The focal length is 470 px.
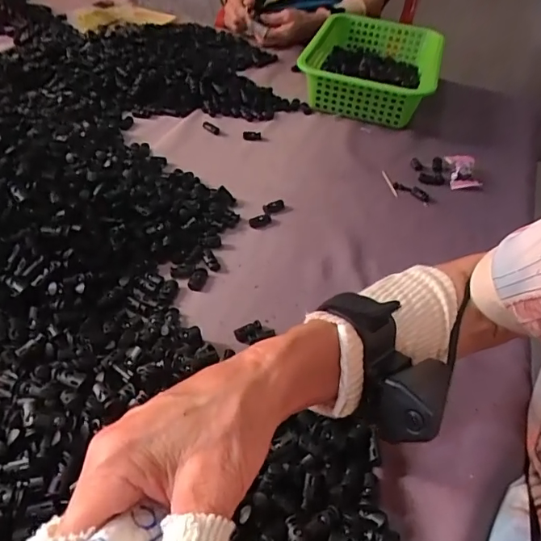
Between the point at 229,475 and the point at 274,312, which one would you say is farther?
the point at 274,312

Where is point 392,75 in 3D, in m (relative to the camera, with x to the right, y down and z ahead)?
(0.218, -0.350, 0.843)

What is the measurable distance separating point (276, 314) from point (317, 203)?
20.9 cm

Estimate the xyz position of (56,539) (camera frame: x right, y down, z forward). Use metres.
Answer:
(-0.076, 0.096, 0.168)

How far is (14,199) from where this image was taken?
45.8 cm

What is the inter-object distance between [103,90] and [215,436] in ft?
2.32

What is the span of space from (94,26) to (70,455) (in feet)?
3.20

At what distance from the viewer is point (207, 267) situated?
517mm

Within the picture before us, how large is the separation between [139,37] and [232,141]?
0.935ft

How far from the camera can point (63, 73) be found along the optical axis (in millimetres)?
780

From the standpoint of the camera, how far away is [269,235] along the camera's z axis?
1.890 feet

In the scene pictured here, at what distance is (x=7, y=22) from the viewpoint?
0.90m

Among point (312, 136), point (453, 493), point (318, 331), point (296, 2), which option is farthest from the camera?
point (296, 2)

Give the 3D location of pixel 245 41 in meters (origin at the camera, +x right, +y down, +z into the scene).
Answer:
(-0.051, -0.470, 0.963)

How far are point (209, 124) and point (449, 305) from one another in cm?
52.3

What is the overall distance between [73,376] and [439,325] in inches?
10.73

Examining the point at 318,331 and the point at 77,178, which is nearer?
the point at 318,331

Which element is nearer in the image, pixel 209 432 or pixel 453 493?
pixel 209 432

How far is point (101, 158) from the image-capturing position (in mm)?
552

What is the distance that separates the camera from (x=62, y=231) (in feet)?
1.54

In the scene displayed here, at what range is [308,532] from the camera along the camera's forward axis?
329mm

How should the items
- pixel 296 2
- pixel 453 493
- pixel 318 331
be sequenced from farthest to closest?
pixel 296 2 → pixel 453 493 → pixel 318 331

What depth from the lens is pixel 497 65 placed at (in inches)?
58.68
